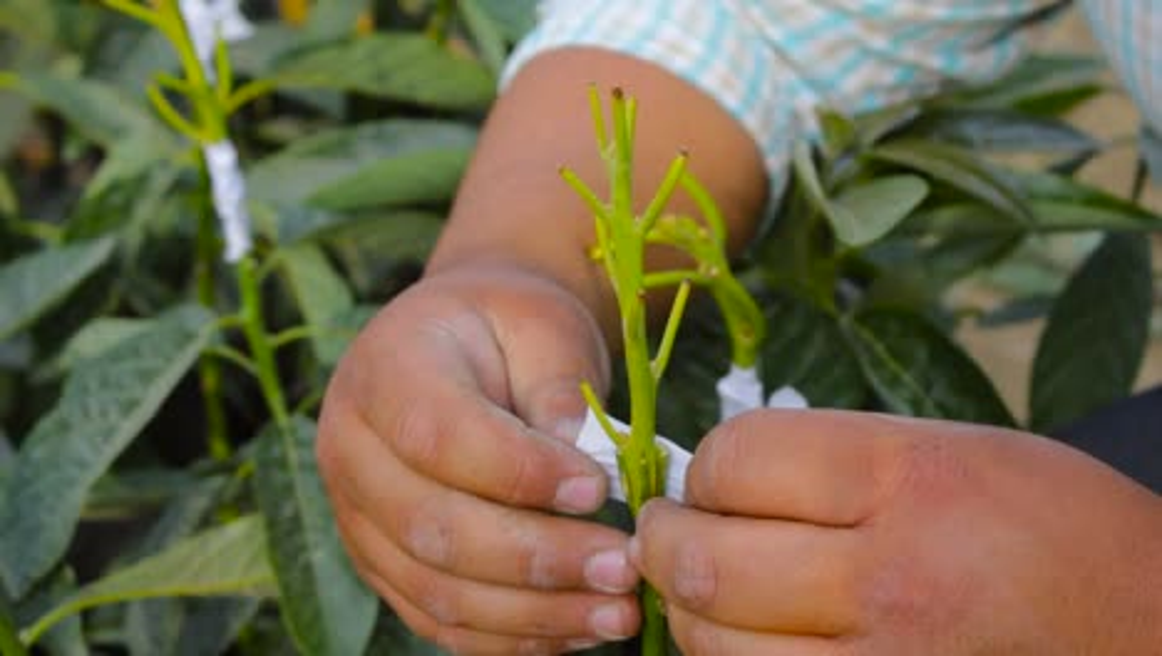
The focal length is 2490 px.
how long is the white tape wrap on stem at x=229, y=200 actually, not in the image
Use a full sentence.

End to end, the white tape wrap on stem at x=229, y=200 spans about 4.2 cm.

Test: the plant stem at x=261, y=341 width greater than 2 cm? (yes/no)

no

gripper aperture needed for the white tape wrap on stem at x=229, y=200? Use a full sentence.

For the white tape wrap on stem at x=229, y=200, the width is 1.1 cm.

So how far away from us is the elongated green leaf at x=182, y=572 in this picture? Use a full sentence.

From the lens, the elongated green leaf at x=182, y=572 is about 83.6 cm away.

Please determine how far apart the green stem at x=209, y=301 and the elongated green leaf at x=182, y=572 are. Use a full sentence.

As the crow flies, the green stem at x=209, y=301 to the elongated green leaf at x=182, y=572 is 15.7 cm.

